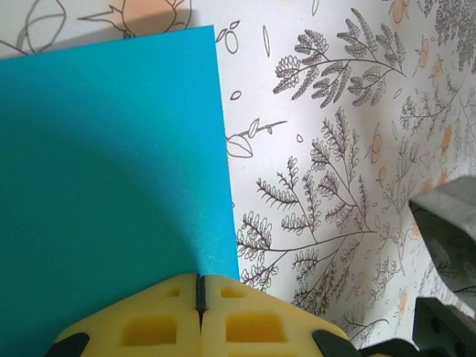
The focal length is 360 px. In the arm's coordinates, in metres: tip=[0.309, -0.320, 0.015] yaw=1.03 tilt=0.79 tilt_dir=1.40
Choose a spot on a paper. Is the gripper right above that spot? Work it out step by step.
Paper: at (51, 179)
Where the gripper would land: (194, 289)
Offset right in the image: about -0.035 m
Offset up in the image: about 0.037 m
Image right, in the arm's axes = (cos(yaw), sin(yaw)) = (cos(1.03), sin(1.03)) = (0.515, 0.857)
Image up, in the arm's axes = (-sin(yaw), cos(yaw)) = (-0.857, 0.515)
Move = offset right * image right + offset up * image up = -0.035 * (0.515, 0.857) + 0.037 * (-0.857, 0.515) = (-0.050, -0.011) m
New position = tip + move = (0.309, -0.320) + (-0.050, -0.011) = (0.259, -0.331) m
Distance to move = sqrt((-0.050)^2 + (-0.011)^2) = 0.051 m
Lined up (within 0.02 m)? 0.051 >= 0.02, so no
